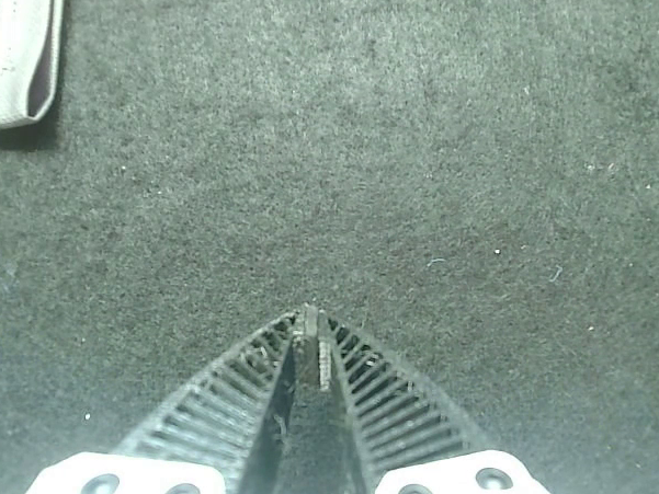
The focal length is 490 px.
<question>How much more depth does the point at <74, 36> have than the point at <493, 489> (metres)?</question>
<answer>0.081</answer>
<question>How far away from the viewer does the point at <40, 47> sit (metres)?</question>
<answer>0.153</answer>
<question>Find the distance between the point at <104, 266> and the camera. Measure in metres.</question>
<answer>0.147</answer>
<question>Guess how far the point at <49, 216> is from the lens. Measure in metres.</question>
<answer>0.151</answer>
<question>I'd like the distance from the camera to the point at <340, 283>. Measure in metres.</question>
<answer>0.138</answer>
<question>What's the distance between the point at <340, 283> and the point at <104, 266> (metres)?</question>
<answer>0.069</answer>
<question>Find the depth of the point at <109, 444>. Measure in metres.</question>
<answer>0.141</answer>
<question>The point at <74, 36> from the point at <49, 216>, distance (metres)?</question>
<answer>0.056</answer>
